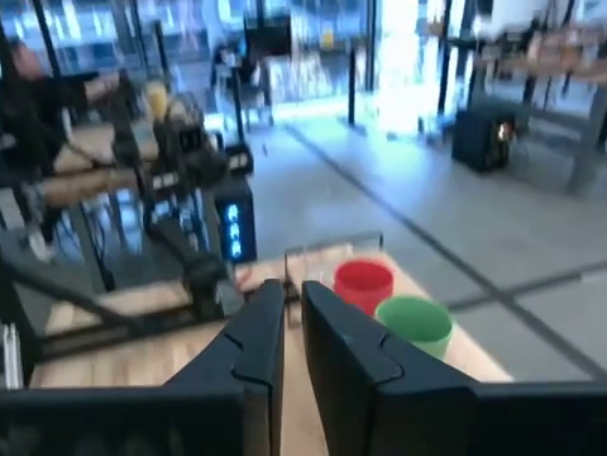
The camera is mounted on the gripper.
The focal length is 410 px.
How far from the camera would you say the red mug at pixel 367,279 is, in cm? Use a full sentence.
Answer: The red mug at pixel 367,279 has a depth from the camera of 63.9 centimeters.
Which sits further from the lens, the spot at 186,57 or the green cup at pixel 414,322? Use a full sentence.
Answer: Of the green cup at pixel 414,322 and the spot at 186,57, the one farther from the camera is the spot at 186,57.
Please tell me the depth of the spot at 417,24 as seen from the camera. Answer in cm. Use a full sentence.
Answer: The distance between the lens and the spot at 417,24 is 466.0 centimeters.
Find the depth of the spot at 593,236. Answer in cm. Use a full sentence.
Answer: The camera sees the spot at 593,236 at a depth of 279.4 centimeters.
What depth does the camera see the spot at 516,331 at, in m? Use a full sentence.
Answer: From the viewpoint of this photo, the spot at 516,331 is 2.036 meters away.
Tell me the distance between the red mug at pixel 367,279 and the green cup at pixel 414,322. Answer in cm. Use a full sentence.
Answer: The real-world distance between the red mug at pixel 367,279 and the green cup at pixel 414,322 is approximately 12.3 centimeters.
